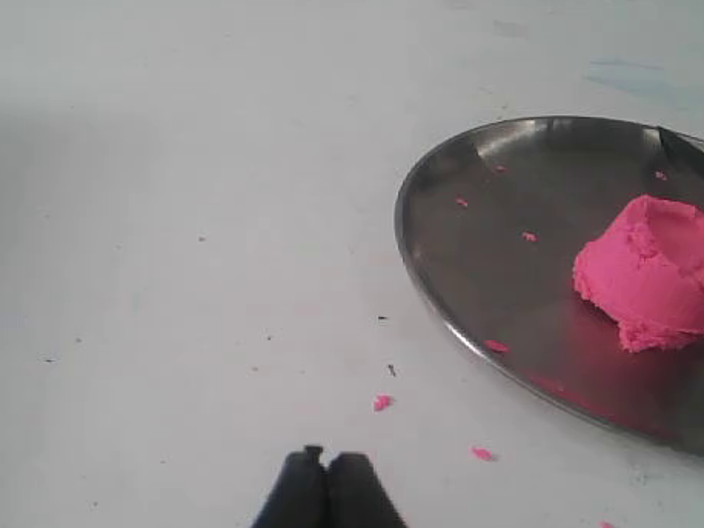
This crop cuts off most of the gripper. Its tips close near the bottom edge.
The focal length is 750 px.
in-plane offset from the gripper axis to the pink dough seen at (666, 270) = 14.9 cm to the right and 2.9 cm down
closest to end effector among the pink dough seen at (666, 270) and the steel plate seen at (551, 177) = The pink dough
